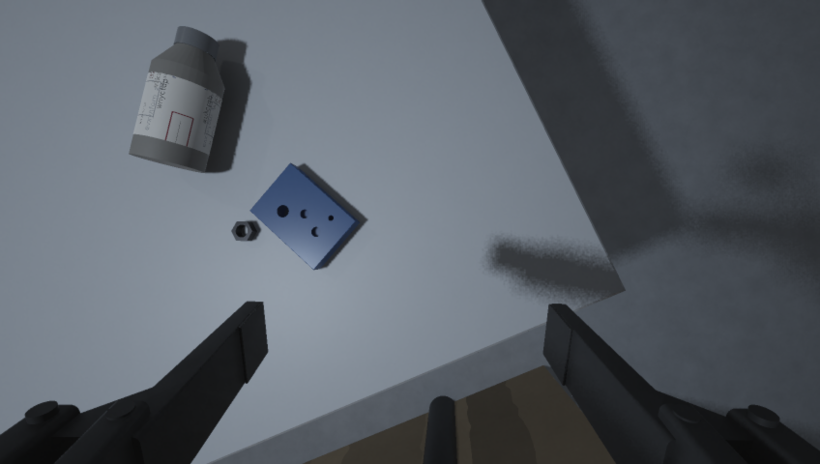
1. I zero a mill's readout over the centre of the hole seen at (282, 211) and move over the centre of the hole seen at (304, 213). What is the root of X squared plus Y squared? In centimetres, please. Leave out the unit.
1.8
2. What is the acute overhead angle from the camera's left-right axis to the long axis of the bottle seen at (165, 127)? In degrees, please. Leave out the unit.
77
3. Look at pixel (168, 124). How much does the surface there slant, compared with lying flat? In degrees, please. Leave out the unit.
29
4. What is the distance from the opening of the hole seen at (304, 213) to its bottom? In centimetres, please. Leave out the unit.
0.5
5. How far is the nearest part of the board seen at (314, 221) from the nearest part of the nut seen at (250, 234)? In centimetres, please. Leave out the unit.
1.0
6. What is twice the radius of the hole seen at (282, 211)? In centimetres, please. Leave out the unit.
1.0
